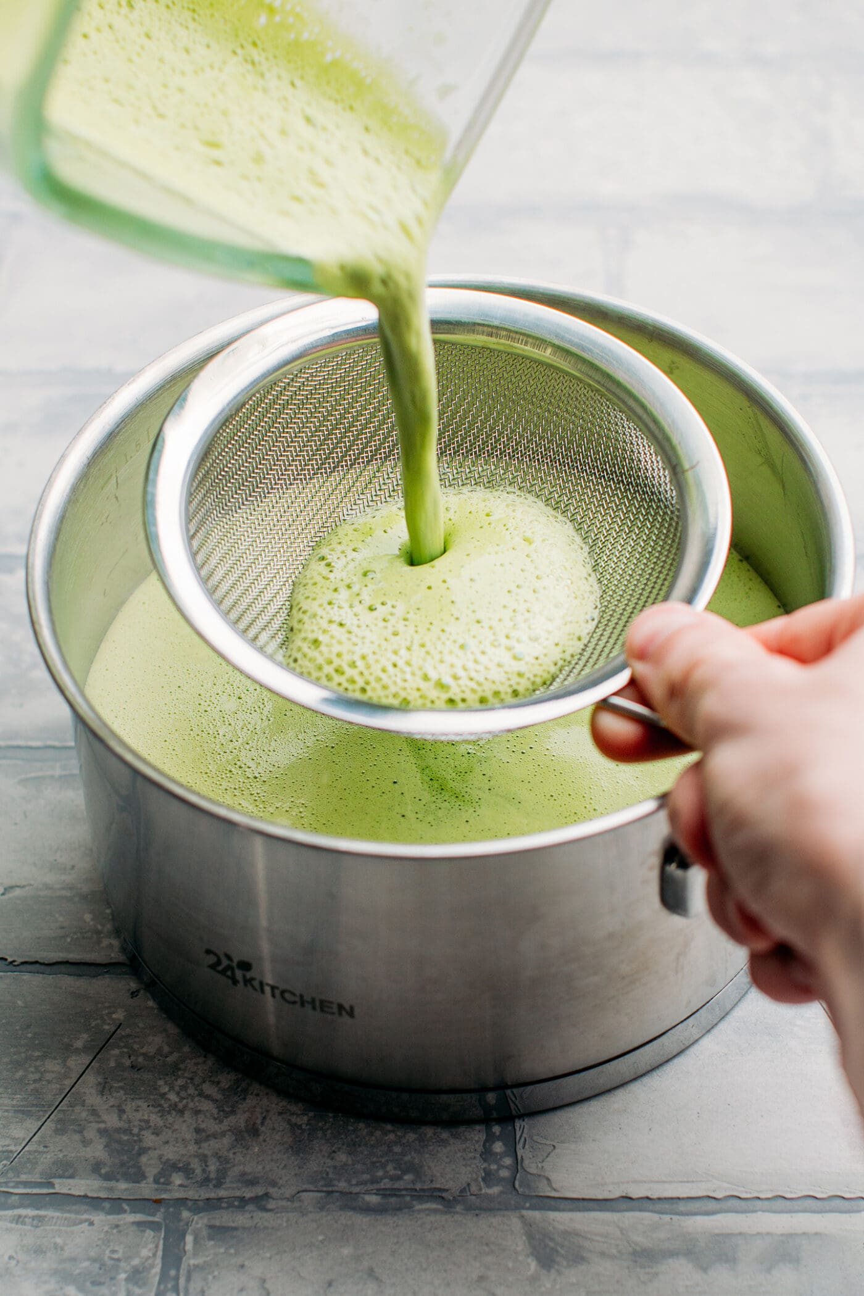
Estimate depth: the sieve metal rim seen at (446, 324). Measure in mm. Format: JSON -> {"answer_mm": 436}
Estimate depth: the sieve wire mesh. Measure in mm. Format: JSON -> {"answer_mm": 480}
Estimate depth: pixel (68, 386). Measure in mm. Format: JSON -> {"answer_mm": 544}
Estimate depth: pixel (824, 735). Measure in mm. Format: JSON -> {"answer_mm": 301}
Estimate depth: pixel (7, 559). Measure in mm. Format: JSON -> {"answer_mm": 497}
